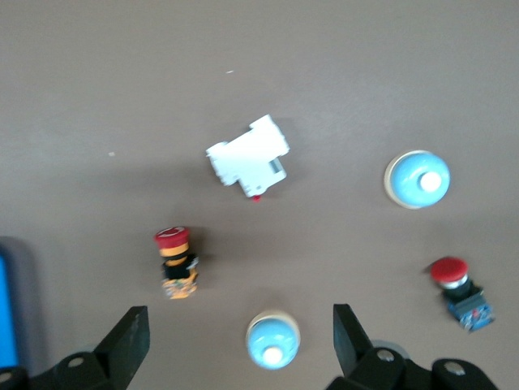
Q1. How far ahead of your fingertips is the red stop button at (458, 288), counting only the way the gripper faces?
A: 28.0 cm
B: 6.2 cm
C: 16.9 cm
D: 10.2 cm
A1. C: 16.9 cm

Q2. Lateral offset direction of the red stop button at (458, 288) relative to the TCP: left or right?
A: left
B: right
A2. B: right

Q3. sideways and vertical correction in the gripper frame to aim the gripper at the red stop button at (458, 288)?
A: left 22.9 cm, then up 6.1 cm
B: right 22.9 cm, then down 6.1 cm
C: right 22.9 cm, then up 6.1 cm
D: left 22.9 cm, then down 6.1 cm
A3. B: right 22.9 cm, then down 6.1 cm

